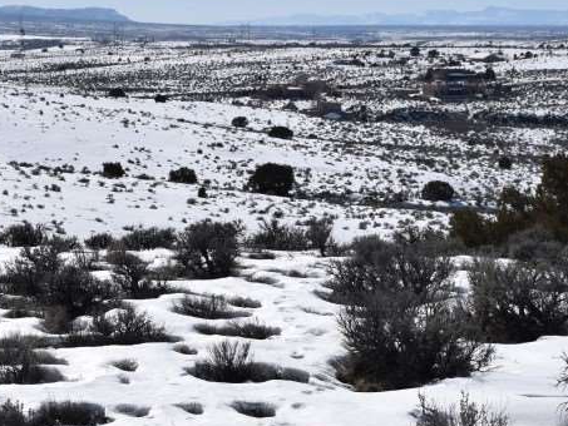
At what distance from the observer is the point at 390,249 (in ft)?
39.0

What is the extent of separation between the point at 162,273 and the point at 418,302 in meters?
4.34

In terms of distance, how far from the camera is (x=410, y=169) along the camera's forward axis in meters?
38.6

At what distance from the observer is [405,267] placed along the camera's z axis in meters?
11.0

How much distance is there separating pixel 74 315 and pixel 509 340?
453 centimetres

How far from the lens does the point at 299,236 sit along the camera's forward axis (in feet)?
57.5

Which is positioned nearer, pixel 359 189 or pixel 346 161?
pixel 359 189

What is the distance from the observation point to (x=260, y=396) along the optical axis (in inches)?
306

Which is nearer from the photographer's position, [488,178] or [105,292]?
[105,292]

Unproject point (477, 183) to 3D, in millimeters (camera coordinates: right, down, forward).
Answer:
(7255, -1102, 36140)

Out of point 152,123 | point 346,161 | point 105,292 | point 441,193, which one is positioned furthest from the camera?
point 152,123

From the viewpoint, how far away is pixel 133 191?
28089mm

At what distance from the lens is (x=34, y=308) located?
35.4 feet

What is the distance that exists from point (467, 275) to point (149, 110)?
43895 mm

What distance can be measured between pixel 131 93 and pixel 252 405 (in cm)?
7255

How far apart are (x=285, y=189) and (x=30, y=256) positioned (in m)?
20.1

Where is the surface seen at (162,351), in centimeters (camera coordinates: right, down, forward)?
(-107, 123, 894)

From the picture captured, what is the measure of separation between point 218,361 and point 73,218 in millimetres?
15486

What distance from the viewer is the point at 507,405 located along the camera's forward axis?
23.7 ft

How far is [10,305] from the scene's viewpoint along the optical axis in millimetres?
11025

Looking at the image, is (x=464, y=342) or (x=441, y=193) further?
(x=441, y=193)

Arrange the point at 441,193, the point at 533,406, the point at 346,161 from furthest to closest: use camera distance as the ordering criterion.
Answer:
the point at 346,161 → the point at 441,193 → the point at 533,406

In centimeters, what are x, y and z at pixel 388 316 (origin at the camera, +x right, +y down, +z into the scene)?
(93, 91, 862)
